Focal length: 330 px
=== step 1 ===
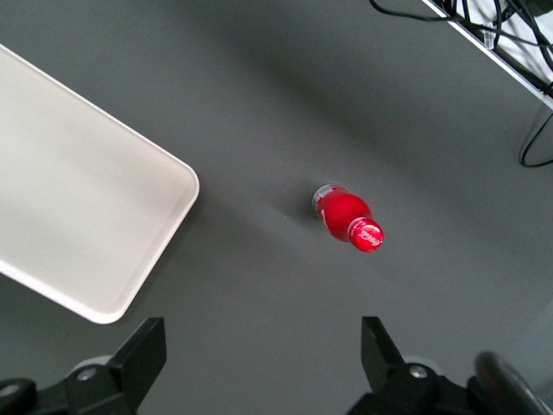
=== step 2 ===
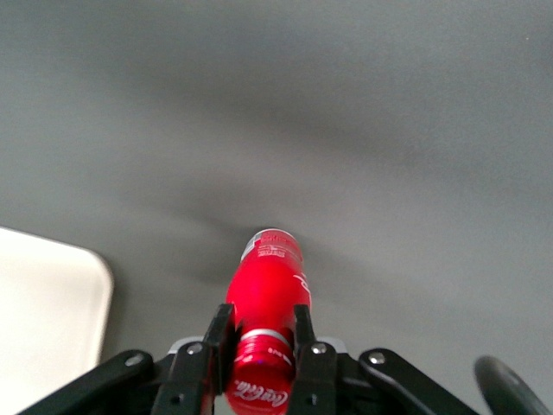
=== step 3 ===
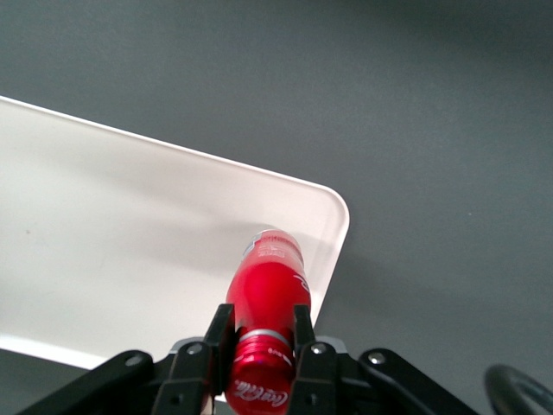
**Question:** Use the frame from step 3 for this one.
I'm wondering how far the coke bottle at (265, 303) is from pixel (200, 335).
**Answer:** Straight line: 23.4cm.

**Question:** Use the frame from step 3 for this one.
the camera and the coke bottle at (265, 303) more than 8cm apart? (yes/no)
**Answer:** yes

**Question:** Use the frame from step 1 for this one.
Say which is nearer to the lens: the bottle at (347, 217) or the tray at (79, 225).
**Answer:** The bottle sits closer.

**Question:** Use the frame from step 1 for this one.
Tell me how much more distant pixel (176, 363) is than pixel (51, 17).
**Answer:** That's about 9.4cm.

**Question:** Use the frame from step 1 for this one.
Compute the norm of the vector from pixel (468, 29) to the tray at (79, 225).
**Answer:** Roughly 59.0cm.

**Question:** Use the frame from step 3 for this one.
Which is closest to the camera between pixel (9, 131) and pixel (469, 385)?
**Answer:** That's pixel (9, 131).

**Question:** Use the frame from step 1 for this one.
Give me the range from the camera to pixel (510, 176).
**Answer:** 48.5cm, roughly.

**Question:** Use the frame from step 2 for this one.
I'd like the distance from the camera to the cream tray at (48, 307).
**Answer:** I'd estimate 31.8cm.

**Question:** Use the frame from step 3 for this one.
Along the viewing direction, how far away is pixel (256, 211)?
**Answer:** About 32.0cm.

